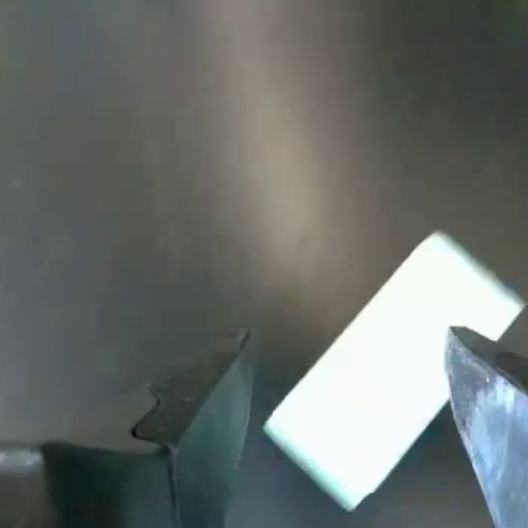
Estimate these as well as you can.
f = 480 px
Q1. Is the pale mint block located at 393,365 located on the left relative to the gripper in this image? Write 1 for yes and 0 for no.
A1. 0

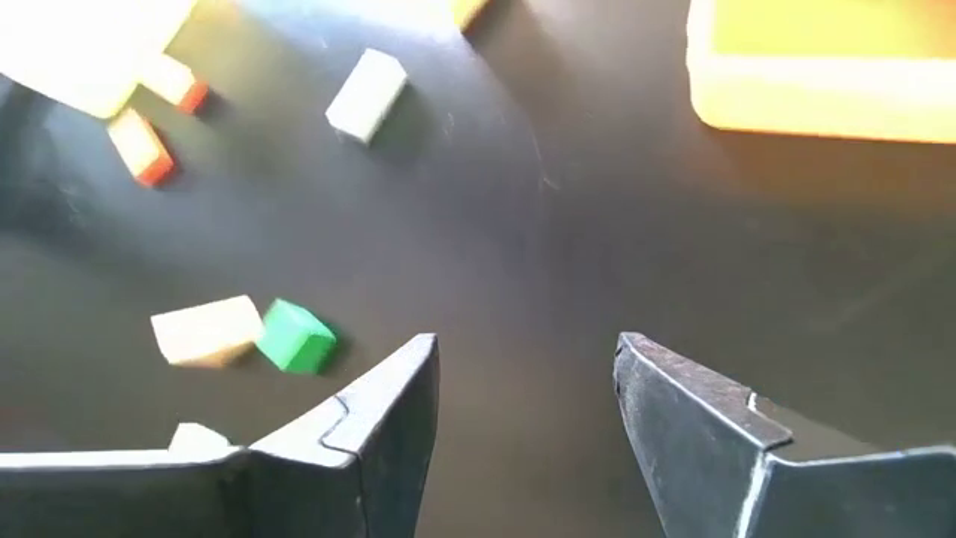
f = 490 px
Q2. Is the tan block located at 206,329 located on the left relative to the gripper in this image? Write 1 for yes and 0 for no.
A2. 1

